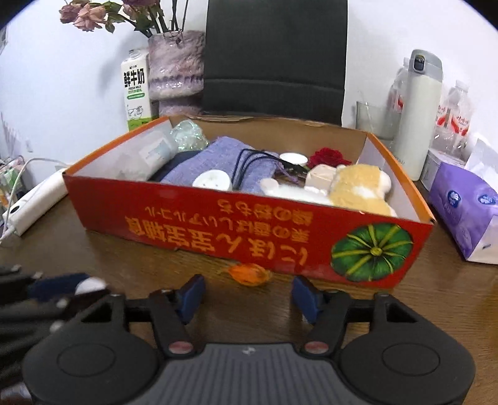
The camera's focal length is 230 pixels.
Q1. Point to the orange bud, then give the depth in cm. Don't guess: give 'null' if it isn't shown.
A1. (x=250, y=273), 16.3 cm

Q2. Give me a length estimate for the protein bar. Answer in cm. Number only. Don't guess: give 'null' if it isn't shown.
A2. null

